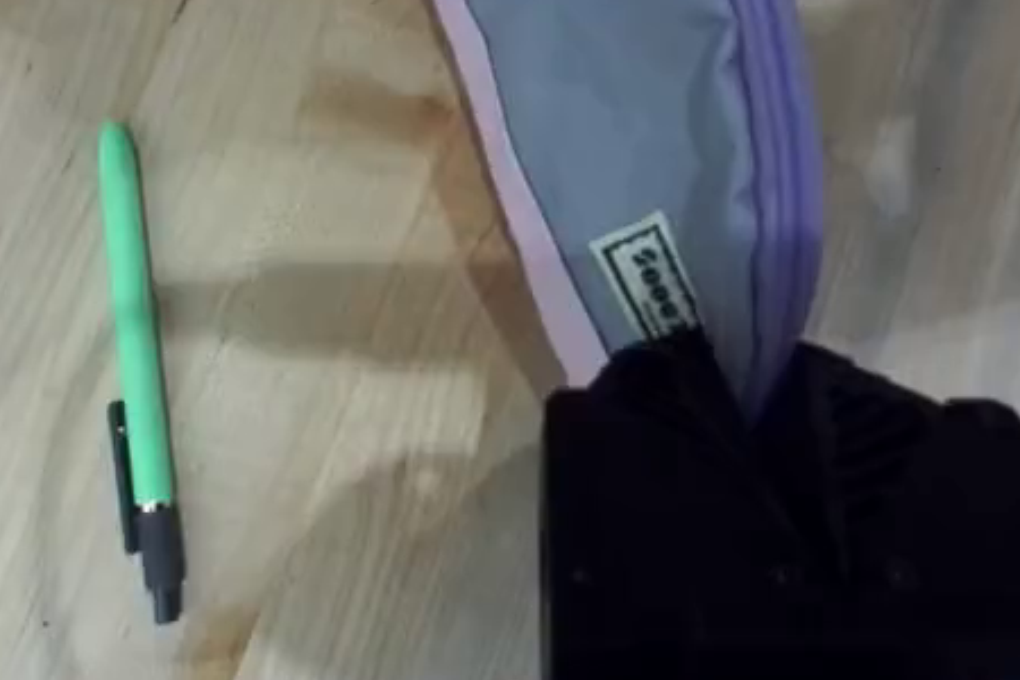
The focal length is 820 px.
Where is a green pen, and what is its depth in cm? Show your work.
Position in the image: (139, 366)
Edges: (105, 123), (161, 624)
Apparent size = sqrt((161 - 105)^2 + (624 - 123)^2) = 504 px
True size ≈ 14.6 cm
Depth = focal length * true size / apparent size = 820 * 14.6 / 504 = 23.8 cm
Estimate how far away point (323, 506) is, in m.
0.247
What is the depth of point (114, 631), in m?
0.237
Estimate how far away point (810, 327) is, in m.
0.272
